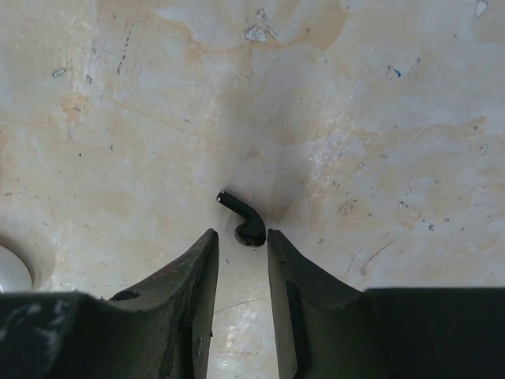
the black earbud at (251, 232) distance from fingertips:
0.6 cm
